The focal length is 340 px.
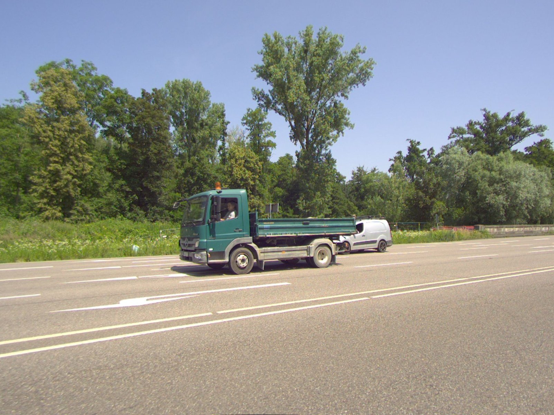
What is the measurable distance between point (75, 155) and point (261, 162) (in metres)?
31.2

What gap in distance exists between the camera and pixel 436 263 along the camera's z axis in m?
11.8

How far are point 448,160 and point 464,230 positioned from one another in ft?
81.8

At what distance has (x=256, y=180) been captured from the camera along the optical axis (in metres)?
48.8

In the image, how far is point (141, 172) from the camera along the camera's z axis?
3658 cm

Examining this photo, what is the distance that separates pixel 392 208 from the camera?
4554 centimetres

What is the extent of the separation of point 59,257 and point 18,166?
17955mm

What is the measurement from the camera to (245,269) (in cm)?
1055

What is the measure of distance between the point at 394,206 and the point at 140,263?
37.5 metres

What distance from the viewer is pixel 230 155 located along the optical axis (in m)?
48.0

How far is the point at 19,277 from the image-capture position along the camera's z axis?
31.0ft

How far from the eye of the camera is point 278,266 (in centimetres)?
1152

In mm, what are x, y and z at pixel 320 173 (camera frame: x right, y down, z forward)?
(7409, -5561, 58771)

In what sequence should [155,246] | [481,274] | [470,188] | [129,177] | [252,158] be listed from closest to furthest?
[481,274], [155,246], [129,177], [252,158], [470,188]

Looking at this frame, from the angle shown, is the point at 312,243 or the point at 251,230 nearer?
the point at 251,230

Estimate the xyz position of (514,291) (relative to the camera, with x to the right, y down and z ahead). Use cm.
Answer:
(463, 158, 685)

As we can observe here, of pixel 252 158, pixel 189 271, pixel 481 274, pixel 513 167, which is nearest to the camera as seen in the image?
pixel 481 274

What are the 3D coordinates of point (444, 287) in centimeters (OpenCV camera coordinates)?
(348, 161, 724)

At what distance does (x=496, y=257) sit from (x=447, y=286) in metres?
7.81

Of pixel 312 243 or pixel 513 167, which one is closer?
pixel 312 243

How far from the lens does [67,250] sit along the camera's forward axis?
16840 mm

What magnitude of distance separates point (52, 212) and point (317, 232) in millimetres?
25003

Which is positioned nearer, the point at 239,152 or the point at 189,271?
the point at 189,271
